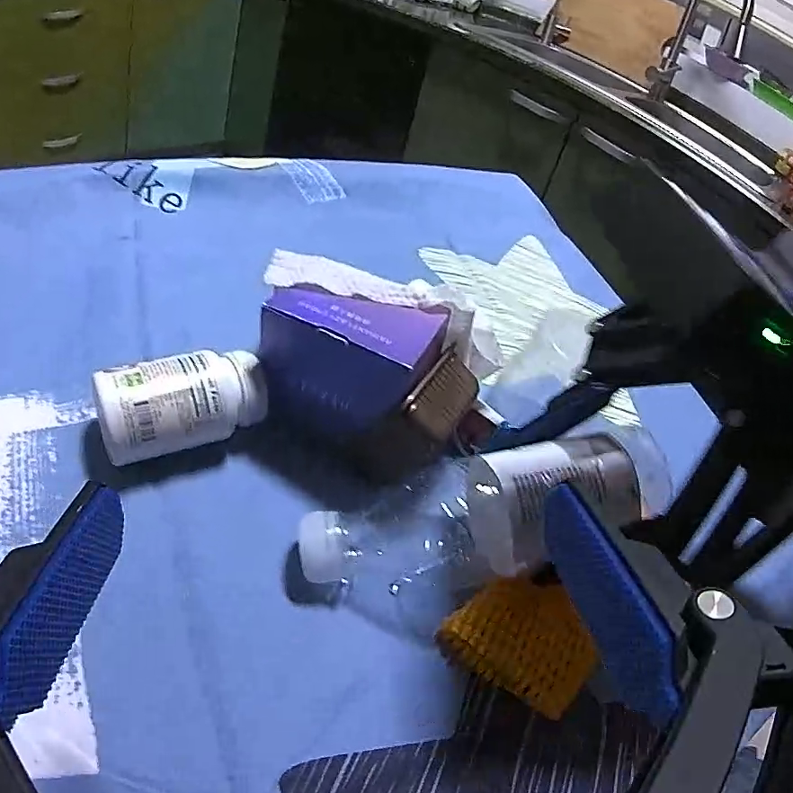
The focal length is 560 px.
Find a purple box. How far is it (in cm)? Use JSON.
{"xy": [350, 360], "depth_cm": 25.0}
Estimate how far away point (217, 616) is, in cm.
21.7
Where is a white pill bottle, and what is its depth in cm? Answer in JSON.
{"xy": [174, 405], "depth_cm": 25.1}
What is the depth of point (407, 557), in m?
0.26
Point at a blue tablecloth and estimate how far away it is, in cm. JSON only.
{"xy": [17, 289], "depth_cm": 33.7}
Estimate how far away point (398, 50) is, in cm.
120.6
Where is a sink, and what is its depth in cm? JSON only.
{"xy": [691, 109], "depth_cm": 111.0}
